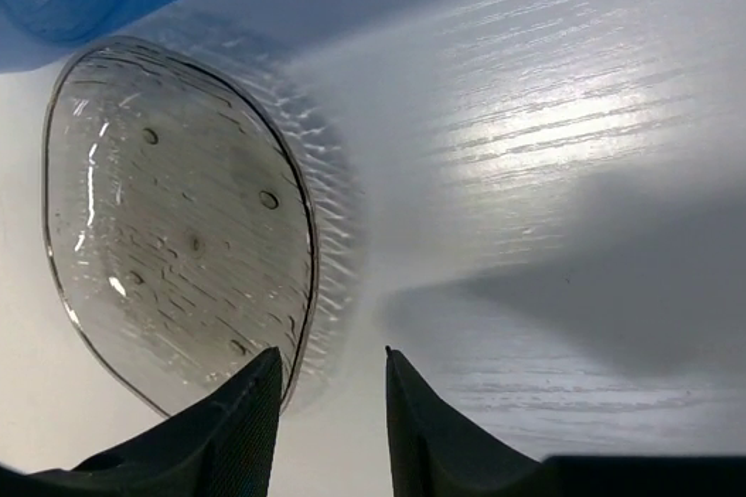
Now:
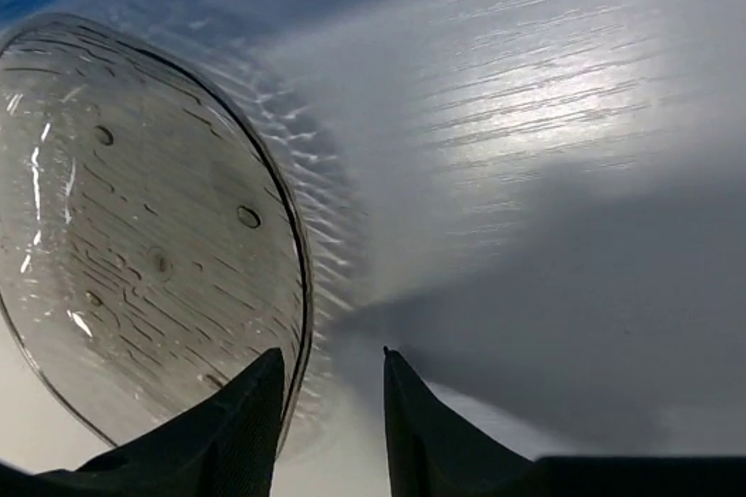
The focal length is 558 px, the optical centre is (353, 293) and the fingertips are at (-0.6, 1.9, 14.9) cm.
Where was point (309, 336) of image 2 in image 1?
[315, 301]
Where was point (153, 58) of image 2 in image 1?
[195, 69]
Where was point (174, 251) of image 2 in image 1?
[206, 232]
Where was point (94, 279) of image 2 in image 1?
[136, 260]
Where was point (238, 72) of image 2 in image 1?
[262, 81]
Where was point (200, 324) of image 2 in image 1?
[226, 295]
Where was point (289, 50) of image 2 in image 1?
[303, 63]
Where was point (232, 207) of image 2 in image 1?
[256, 192]
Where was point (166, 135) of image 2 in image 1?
[202, 134]
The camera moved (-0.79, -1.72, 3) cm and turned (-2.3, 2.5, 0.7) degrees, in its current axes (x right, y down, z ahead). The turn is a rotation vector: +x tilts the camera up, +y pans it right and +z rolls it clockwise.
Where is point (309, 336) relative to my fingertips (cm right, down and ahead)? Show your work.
Same point in image 1: (315, 301)
Lens distortion: small
Corrected for the turn = (315, 301) rotated by (2.3, -2.5, -0.7) degrees = (290, 279)
Shift in y = 279 - 336 = -57 px
Pixels from centre = 279 - 293 = -14 px
Depth = (focal length · move down - pixels from centre · move ahead) / shift = (558 · (-1.72) - (-14) · 3) / (-57) = (-959.76 - (-42)) / (-57) = -917.76 / (-57) = 16.1 cm
Right of the camera = (x - centre x) · depth / focal length = (309 - 353) · 16.1 / 558 = -1.3 cm
Down from the camera = (y - centre y) · depth / focal length = (336 - 293) · 16.1 / 558 = 1.2 cm
Offset = (right, down, depth) - fingertips = (-1.3, 1.2, 16.1) - (-0.6, 1.9, 14.9) = (-0.7, -0.7, 1.2) cm
Would the fingertips close on that exact spot? maybe
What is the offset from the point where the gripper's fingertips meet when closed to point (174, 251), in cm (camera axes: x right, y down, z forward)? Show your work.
Same point in image 1: (206, 232)
Lens distortion: small
Corrected for the turn = (206, 232) rotated by (2.3, -2.5, -0.7) degrees = (178, 210)
Shift in y = 210 - 251 = -41 px
Pixels from centre = 210 - 293 = -83 px
Depth = (focal length · move down - pixels from centre · move ahead) / shift = (558 · (-1.72) - (-83) · 3) / (-41) = (-959.76 - (-249)) / (-41) = -710.76 / (-41) = 17.3 cm
Right of the camera = (x - centre x) · depth / focal length = (174 - 353) · 17.3 / 558 = -5.5 cm
Down from the camera = (y - centre y) · depth / focal length = (251 - 293) · 17.3 / 558 = -1.3 cm
Offset = (right, down, depth) - fingertips = (-5.5, -1.3, 17.3) - (-0.6, 1.9, 14.9) = (-4.9, -3.2, 2.4) cm
Would the fingertips close on that exact spot? no
